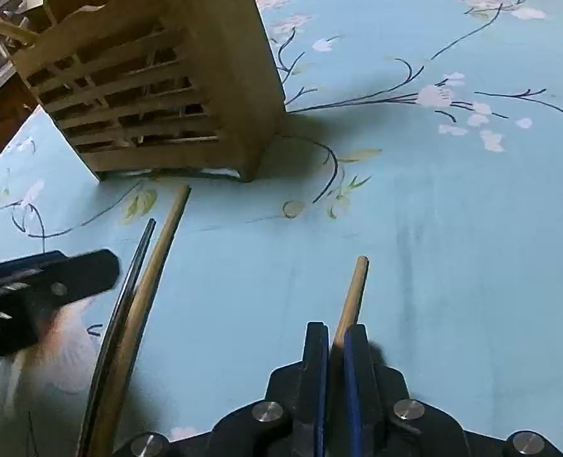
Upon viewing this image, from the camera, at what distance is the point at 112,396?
145 millimetres

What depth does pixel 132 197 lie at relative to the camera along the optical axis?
0.232m

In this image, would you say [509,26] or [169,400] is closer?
[169,400]

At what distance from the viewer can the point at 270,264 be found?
16.1cm

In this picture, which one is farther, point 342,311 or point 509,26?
point 509,26

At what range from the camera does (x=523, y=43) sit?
0.209m

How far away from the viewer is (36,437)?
143mm

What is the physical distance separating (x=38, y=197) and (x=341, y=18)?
0.308 meters

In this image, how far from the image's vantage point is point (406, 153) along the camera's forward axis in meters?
0.175

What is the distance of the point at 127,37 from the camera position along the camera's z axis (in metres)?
0.153

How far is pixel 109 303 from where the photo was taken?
0.180 meters

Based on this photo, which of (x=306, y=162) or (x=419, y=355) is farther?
(x=306, y=162)

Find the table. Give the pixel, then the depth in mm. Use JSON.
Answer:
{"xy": [544, 192], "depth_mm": 134}

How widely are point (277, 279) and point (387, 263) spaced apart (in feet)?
0.144

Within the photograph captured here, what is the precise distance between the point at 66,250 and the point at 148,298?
9.3cm

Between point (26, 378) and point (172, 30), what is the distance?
0.616ft

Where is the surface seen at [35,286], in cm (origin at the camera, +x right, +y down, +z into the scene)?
(-8.9, 2.0, 11.9)

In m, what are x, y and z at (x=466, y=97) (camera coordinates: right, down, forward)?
(0.100, -0.073, 0.189)
